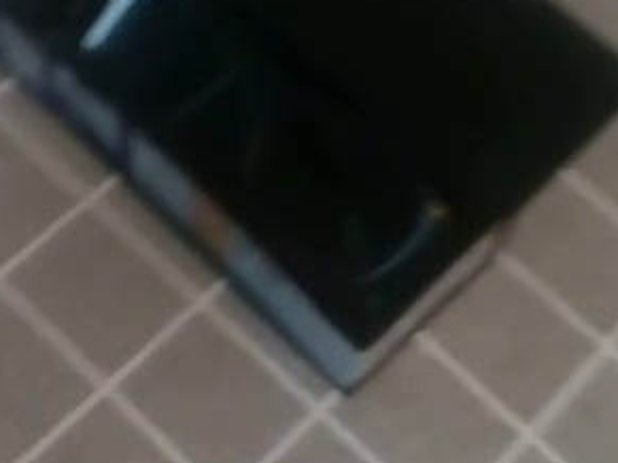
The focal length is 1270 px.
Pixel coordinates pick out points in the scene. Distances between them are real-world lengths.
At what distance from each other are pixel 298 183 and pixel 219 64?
0.046 m

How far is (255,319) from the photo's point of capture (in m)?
0.385

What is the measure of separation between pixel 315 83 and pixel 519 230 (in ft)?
0.271

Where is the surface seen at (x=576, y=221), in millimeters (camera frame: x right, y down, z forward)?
(86, -3, 409)

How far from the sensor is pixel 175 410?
0.371 m

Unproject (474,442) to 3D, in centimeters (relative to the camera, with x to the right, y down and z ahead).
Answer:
(4.8, 6.2, 37.5)

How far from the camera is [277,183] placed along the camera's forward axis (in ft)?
1.199

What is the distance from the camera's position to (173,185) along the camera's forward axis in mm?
378

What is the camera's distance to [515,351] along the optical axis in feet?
1.275

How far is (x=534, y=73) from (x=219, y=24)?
0.097 meters

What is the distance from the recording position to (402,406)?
1.241 ft

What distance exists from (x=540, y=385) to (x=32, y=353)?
0.495 ft

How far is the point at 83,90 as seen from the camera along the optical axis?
1.257 ft

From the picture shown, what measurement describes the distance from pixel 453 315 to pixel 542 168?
5.4 cm

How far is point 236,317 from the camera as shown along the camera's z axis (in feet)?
1.263

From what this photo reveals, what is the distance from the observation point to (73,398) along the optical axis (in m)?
0.370

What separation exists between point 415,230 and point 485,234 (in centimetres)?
2.0

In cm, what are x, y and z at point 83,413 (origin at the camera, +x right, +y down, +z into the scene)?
(-6.5, 5.2, 36.8)
